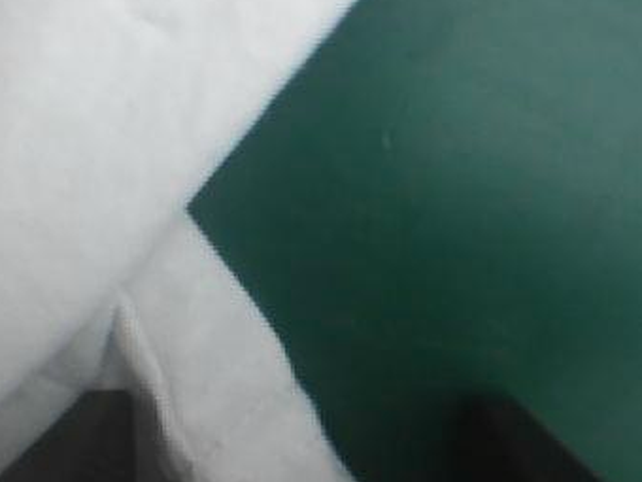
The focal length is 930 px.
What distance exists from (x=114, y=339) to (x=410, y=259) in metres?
0.036

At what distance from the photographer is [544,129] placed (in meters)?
0.100

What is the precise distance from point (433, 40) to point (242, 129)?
2.2 cm

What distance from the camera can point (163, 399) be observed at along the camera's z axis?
0.109 meters

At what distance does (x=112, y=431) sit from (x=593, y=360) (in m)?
0.056

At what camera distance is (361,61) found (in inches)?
3.86

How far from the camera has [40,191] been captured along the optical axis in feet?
0.324

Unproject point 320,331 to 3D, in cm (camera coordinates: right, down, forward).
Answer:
(0.0, 1.1, 10.9)

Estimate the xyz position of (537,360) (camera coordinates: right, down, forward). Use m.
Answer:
(0.025, 0.014, 0.110)

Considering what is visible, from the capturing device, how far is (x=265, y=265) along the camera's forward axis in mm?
106

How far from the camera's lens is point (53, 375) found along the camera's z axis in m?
0.110

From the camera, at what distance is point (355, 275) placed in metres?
0.106

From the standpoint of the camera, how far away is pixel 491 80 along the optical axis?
0.098 m

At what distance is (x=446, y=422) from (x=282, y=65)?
48 millimetres

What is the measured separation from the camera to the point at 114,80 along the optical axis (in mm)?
95

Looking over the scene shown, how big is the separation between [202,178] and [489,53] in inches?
1.31

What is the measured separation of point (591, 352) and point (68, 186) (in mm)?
62

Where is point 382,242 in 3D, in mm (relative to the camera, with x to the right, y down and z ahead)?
(7, 0, 105)
